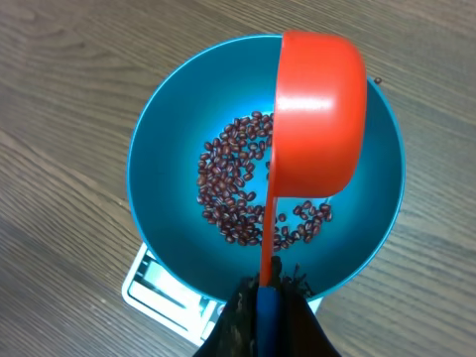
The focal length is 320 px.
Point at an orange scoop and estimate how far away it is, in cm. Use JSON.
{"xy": [320, 87], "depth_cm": 9.4}
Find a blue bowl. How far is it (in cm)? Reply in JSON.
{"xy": [218, 87], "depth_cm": 23.6}
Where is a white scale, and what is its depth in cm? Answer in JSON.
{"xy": [155, 293], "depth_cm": 26.7}
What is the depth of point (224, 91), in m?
0.241
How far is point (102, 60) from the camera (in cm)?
32.7
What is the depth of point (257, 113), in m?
0.256
